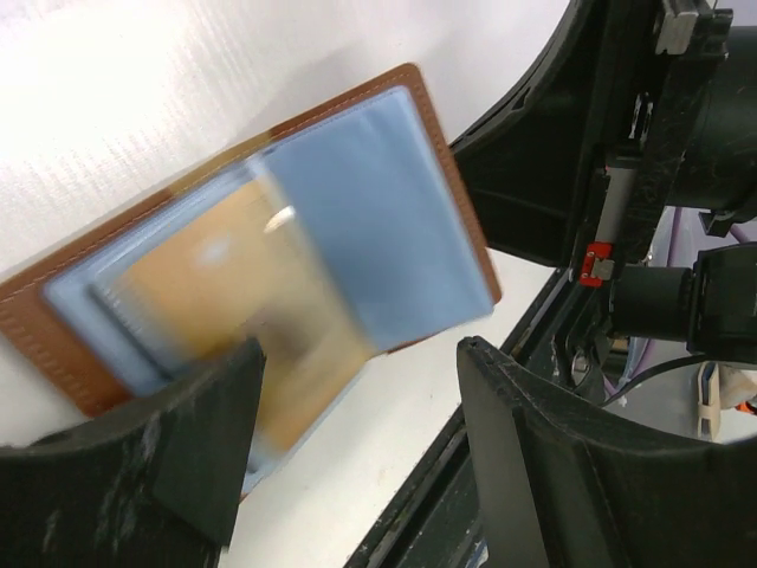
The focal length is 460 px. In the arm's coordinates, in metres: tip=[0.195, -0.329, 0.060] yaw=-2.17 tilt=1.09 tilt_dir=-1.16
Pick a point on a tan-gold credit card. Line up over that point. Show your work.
Tan-gold credit card: pixel (237, 272)
Spot straight below the gripper: (308, 340)
Error right in the picture ≈ -0.029 m
Error up in the picture ≈ 0.024 m
Picture right, in the arm's axes = (cos(yaw), sin(yaw)) = (cos(-2.17), sin(-2.17)) = (-0.564, -0.826)
Picture up, in the arm's axes = (-sin(yaw), cos(yaw)) = (0.826, -0.564)
Move = error right × picture right + error up × picture up = -0.029 × (-0.564, -0.826) + 0.024 × (0.826, -0.564) = (0.036, 0.010) m
New position = tip + move = (0.195, -0.329) + (0.036, 0.010) = (0.231, -0.319) m
Length of the move = √(0.036² + 0.010²) = 0.037 m
Lined up already (within 0.02 m)? 0.037 ≥ 0.02, so no
